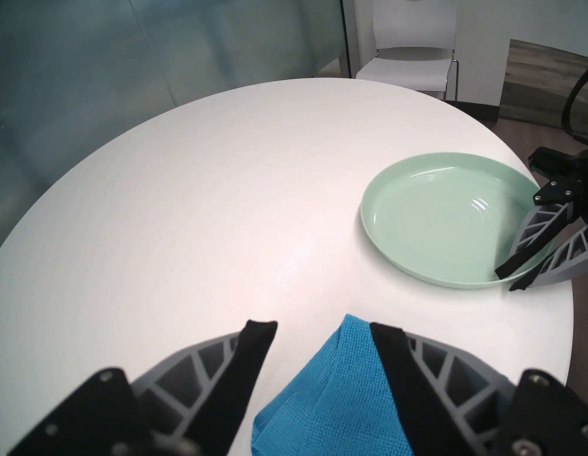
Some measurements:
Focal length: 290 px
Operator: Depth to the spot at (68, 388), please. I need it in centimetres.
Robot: 24.1 centimetres
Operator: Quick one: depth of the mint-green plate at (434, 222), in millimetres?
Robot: 279 millimetres
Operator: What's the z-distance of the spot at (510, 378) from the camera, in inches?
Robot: 6.5 inches
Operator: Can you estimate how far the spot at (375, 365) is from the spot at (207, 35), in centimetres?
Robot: 115.1 centimetres
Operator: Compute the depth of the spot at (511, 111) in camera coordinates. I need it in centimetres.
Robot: 176.0 centimetres
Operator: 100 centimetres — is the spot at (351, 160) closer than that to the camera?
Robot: yes
